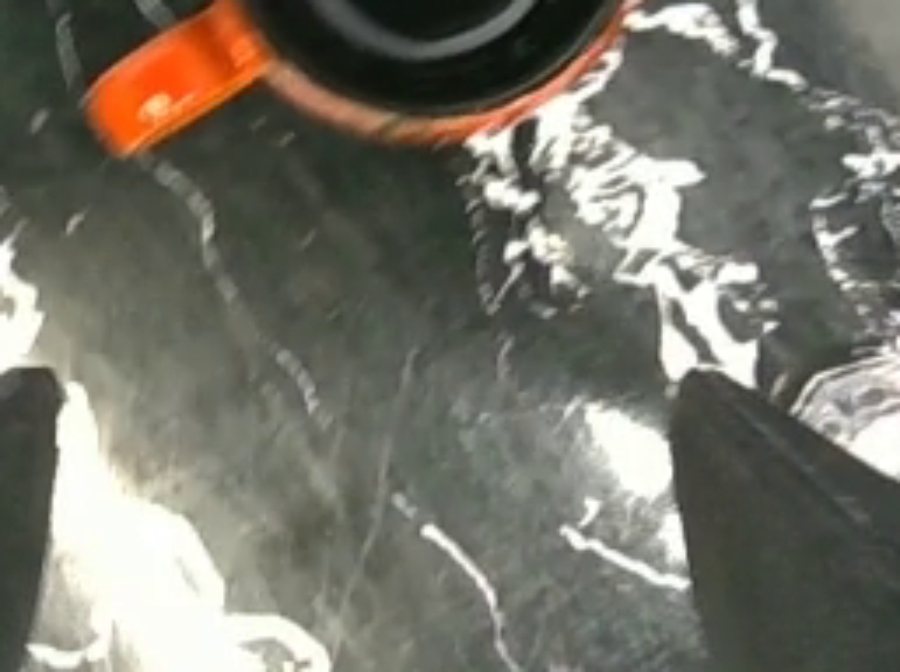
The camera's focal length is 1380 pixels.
The orange handle length? Give it in centimetres. Round it.
Answer: 3 cm
